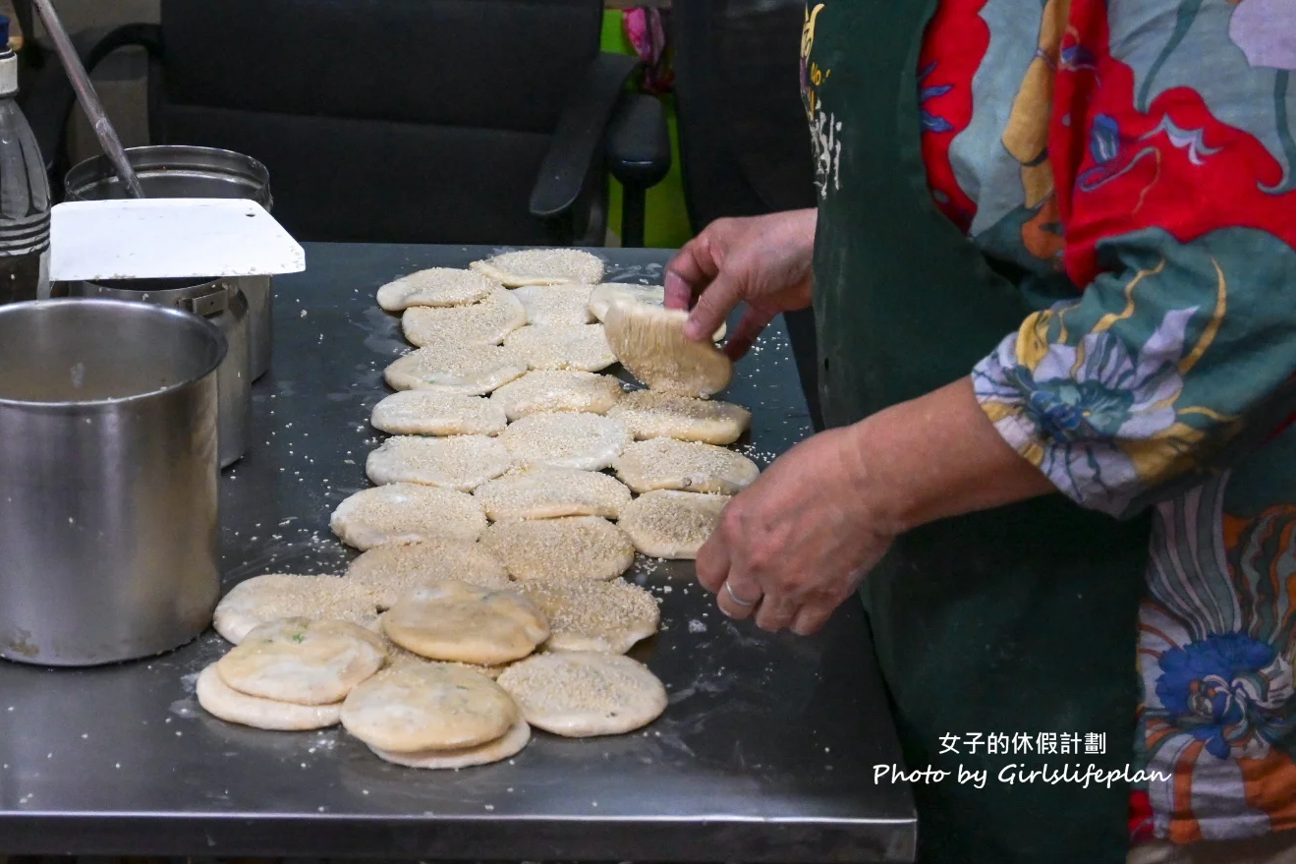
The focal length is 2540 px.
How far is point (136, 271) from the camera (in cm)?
168.6
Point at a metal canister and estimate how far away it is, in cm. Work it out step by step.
Location: (78, 478)
Endpoints: (71, 298), (82, 662)
Span in the image = sqrt((82 - 71)^2 + (662 - 298)^2) = 364 px
Actual span: about 21.5 cm
Distance = focal length * actual span / span in the image = 2540 * 21.5 / 364 = 150.0 cm
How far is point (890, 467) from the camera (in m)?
1.408
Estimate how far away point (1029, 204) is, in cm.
140.9
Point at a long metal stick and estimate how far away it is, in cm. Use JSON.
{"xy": [84, 87], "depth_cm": 176.7}
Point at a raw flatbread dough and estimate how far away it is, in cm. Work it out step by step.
Location: (428, 710)
Endpoints: (343, 711), (517, 708)
Span in the image = sqrt((517 - 343)^2 + (711 - 708)^2) = 174 px
Actual span: about 10.1 cm
Distance = focal length * actual span / span in the image = 2540 * 10.1 / 174 = 147.4 cm
